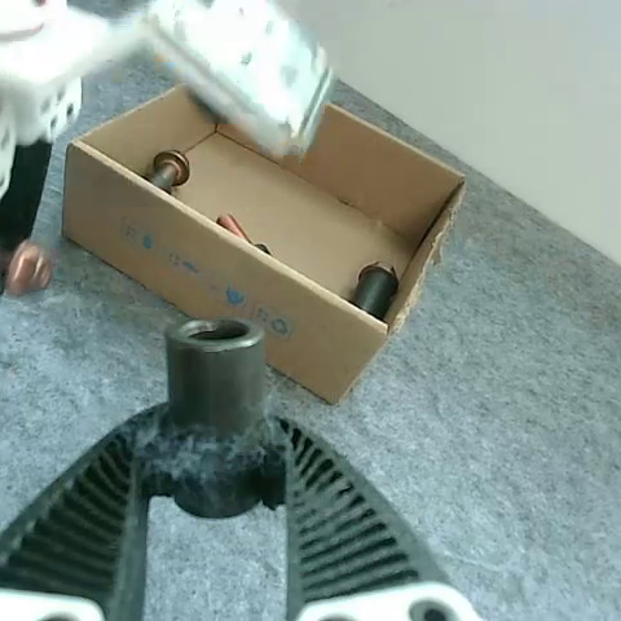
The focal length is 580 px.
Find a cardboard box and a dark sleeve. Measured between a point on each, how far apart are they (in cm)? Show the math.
Cardboard box: at (212, 277), depth: about 24.1 cm
Dark sleeve: at (212, 375), depth: about 10.0 cm
Offset in the image plane: about 2.7 cm
Depth offset = 24.1 - 10.0 = 14.1 cm
Distance = sqrt(offset in the image plane^2 + depth offset^2) = sqrt(2.7^2 + 14.1^2) = 14.4 cm
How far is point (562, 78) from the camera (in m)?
0.40
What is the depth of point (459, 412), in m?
0.28
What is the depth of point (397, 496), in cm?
23.5
